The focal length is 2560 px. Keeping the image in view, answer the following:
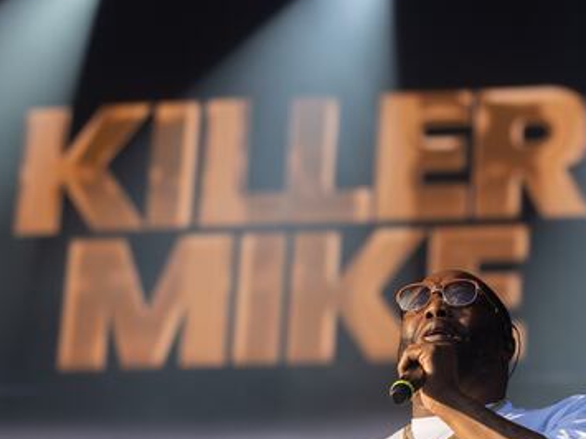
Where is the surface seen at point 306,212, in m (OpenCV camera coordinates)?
(0.05, -0.03, 9.10)

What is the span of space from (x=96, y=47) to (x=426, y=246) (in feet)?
5.70

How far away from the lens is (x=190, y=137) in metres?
9.49

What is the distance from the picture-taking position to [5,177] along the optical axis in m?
9.56

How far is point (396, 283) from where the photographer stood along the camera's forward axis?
28.9 ft

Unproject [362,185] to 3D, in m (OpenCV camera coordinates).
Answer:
(0.24, -0.12, 9.05)

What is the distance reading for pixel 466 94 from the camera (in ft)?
29.6

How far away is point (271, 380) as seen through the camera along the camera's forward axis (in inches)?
346

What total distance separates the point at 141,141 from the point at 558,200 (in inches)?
67.1

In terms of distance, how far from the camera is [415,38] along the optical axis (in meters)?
9.31

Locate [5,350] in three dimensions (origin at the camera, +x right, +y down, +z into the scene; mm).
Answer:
(-1016, 465, 9099)

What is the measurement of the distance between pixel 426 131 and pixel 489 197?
1.16 ft

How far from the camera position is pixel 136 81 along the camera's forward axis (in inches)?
380

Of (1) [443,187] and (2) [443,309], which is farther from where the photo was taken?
(1) [443,187]

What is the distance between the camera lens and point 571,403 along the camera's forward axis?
3379 millimetres

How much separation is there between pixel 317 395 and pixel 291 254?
2.05 feet

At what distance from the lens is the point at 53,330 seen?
911 centimetres

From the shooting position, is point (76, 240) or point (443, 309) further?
point (76, 240)

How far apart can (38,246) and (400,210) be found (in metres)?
1.36

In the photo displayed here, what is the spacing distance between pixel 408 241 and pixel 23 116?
1.75 meters
